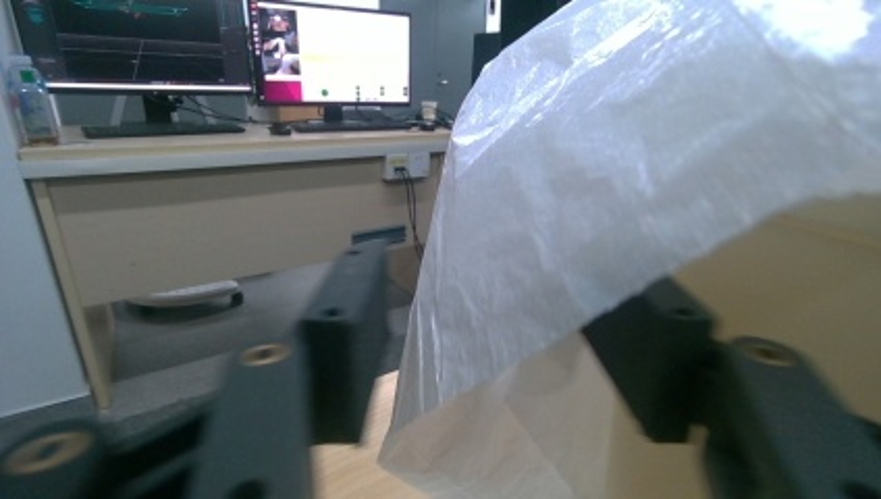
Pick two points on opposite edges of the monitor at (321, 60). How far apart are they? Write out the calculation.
Real size: about 56.7 cm
Endpoints: (254, 60), (408, 60)
Apparent size = 408 - 254 = 154 px
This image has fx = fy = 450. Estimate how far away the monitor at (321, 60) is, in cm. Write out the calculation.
Distance from the camera = focal length * real size / apparent size = 450 * 56.7 / 154 = 165.7 cm
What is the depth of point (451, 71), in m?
4.741
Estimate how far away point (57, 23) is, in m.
1.257
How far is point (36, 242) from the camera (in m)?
1.055
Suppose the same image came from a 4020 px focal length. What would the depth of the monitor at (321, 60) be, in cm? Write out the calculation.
Distance from the camera = focal length * real size / apparent size = 4020 * 56.7 / 154 = 1480.1 cm
